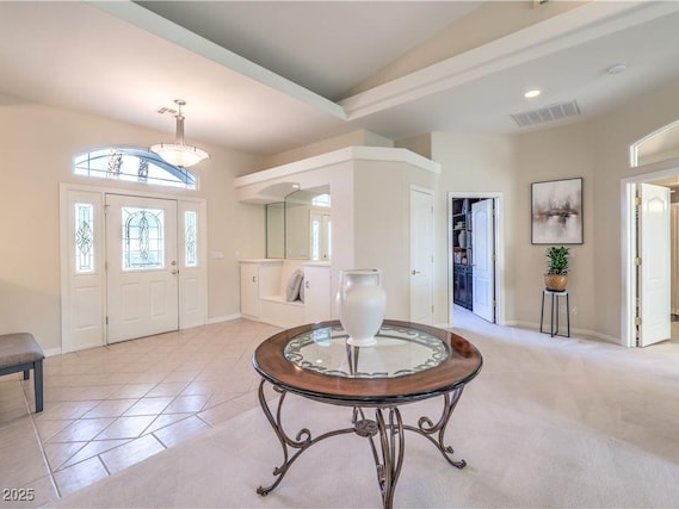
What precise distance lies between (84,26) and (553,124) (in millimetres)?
5356

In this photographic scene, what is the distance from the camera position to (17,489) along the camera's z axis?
1.76 m

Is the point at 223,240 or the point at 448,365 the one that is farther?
the point at 223,240

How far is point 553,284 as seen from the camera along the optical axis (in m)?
4.33

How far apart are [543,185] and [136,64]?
17.1ft

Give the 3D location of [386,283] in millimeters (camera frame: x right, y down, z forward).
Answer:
(626, 379, 4257)

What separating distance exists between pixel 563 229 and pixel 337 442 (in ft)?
14.3

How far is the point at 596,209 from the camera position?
4.27 metres

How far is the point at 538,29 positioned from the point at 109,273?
562 cm

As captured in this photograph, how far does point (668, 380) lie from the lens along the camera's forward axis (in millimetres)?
2883

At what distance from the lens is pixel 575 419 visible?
229 cm

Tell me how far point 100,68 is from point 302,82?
7.54 ft

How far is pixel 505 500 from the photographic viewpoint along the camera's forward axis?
156 centimetres

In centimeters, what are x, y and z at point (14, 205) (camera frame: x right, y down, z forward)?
(-364, -55, 373)

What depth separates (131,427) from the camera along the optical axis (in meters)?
2.35

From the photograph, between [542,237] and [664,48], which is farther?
[542,237]

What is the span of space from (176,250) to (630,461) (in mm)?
5464

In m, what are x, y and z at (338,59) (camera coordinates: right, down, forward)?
(-0.01, -2.45, 4.04)

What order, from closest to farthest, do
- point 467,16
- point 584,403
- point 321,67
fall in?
point 584,403
point 467,16
point 321,67

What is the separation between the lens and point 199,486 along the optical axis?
5.62 feet

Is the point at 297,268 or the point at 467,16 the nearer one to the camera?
the point at 467,16

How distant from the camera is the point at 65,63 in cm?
308

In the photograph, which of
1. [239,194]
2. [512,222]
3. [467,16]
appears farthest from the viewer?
[239,194]
